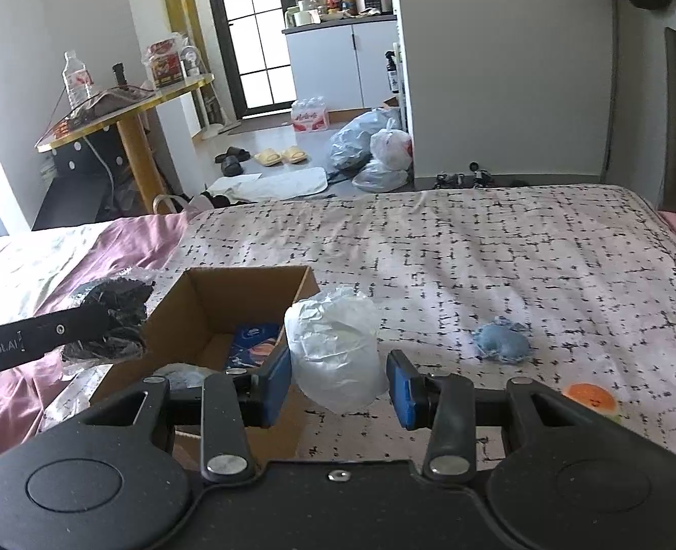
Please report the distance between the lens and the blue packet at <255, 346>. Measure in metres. Along the camera's viewing axis, the blue packet at <255, 346> is 0.379 m out.
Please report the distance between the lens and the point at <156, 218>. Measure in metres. Along the camera's viewing axis, the point at <156, 218> is 0.743 m out.
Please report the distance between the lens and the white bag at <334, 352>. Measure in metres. Along the camera's viewing axis, the white bag at <334, 352> is 0.125 m out.
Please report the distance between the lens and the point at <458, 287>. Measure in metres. Along the camera's viewing axis, the point at <458, 287> is 0.459 m out.
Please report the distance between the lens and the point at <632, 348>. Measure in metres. Along the camera's viewing axis, the point at <632, 348> is 0.329 m out.
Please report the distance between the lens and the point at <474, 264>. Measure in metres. Along the camera's viewing axis, the point at <474, 264> is 0.486 m out.
